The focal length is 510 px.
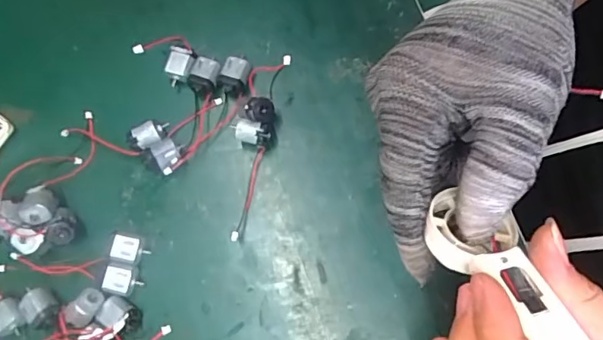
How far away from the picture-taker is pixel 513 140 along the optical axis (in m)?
0.21

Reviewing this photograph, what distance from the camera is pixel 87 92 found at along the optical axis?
378 mm

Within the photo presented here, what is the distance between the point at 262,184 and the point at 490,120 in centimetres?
17.5

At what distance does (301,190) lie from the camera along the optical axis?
345mm

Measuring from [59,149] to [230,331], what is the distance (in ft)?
0.58

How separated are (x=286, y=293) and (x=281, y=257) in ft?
0.08

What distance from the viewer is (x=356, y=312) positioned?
1.069 feet

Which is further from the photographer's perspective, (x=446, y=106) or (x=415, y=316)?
(x=415, y=316)

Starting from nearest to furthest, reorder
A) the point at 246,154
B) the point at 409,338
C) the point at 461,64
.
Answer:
the point at 461,64 < the point at 409,338 < the point at 246,154

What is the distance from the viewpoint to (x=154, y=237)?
34.6cm

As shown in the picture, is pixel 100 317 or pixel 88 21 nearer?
pixel 100 317

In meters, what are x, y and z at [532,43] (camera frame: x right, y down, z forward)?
(0.098, -0.054, 0.215)

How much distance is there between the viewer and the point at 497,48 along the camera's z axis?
0.21m

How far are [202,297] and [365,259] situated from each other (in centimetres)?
11.0

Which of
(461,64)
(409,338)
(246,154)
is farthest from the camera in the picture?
(246,154)

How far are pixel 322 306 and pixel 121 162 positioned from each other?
17.0cm

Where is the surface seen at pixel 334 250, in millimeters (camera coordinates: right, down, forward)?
(22, 53, 335)

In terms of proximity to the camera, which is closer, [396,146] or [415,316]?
[396,146]

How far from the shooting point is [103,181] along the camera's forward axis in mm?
358

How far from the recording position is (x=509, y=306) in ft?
0.63

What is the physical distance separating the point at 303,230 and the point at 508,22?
0.18 m

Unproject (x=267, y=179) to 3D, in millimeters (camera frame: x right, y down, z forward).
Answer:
(-23, 6, 349)

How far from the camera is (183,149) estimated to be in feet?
1.15
